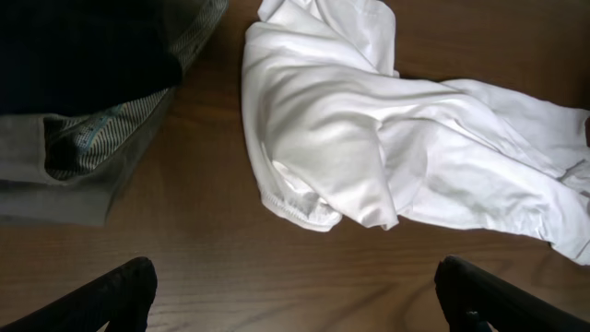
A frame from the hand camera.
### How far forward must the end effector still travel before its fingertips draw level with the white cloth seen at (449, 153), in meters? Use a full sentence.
The forward distance from the fingertips along the tool axis to the white cloth seen at (449, 153) is 0.267 m.

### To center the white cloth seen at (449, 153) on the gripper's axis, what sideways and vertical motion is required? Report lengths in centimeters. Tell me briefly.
Go 18.7 cm to the right and 7.5 cm down.

